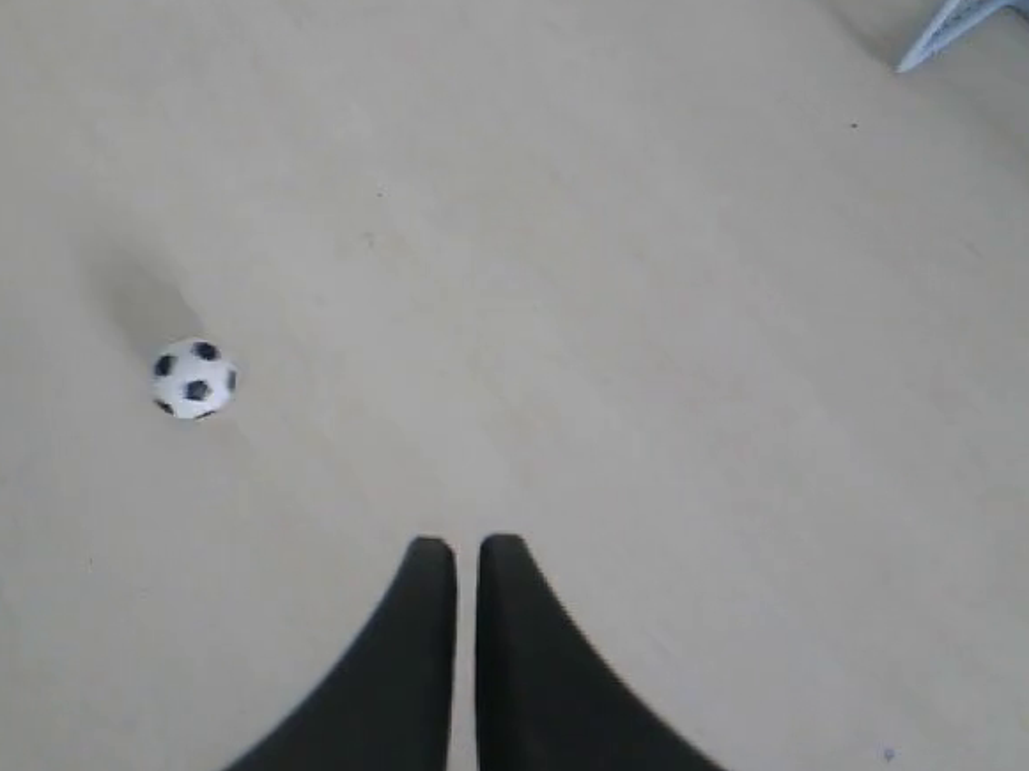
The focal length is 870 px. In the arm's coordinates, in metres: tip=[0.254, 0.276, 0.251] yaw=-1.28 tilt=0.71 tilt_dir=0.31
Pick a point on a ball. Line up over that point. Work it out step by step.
Ball: pixel (195, 376)
Where the gripper would land: (465, 656)
Error right in the picture ≈ -0.125 m
Error up in the picture ≈ 0.119 m
Picture right, in the arm's axes = (cos(yaw), sin(yaw)) = (cos(-1.28), sin(-1.28)) = (0.287, -0.958)
Picture up, in the arm's axes = (-sin(yaw), cos(yaw)) = (0.958, 0.287)
Move = error right × picture right + error up × picture up = -0.125 × (0.287, -0.958) + 0.119 × (0.958, 0.287) = (0.078, 0.154) m
Target = tip + move = (0.254, 0.276) + (0.078, 0.154) = (0.332, 0.430) m
Length of the move = √(0.078² + 0.154²) = 0.173 m
Lined up before moving (within 0.02 m)? 0.173 ≥ 0.02, so no
